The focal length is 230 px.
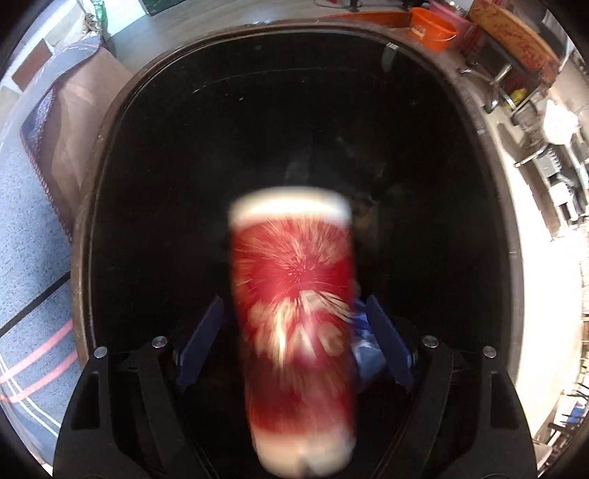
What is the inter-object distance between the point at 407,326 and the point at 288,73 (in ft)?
0.48

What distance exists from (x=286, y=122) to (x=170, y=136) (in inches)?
3.28

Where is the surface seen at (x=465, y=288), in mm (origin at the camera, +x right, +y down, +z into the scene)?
(113, 33, 119)

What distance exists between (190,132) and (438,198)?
174 mm

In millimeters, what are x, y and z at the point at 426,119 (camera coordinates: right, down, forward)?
(87, -81, 119)

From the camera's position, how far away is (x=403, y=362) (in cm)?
6.9

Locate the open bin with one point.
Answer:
(88, 206)

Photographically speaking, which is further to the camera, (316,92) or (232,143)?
(232,143)

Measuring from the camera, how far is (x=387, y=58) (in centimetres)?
9.3

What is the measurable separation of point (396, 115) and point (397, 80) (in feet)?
0.10

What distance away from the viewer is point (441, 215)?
0.467ft

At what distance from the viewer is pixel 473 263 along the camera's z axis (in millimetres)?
112

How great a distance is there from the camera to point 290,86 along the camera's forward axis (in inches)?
4.64

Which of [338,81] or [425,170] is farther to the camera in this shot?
[425,170]

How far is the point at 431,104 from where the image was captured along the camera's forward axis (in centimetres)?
10.8

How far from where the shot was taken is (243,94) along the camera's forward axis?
4.62 inches

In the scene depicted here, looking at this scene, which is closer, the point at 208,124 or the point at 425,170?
the point at 208,124

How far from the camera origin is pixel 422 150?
0.14m
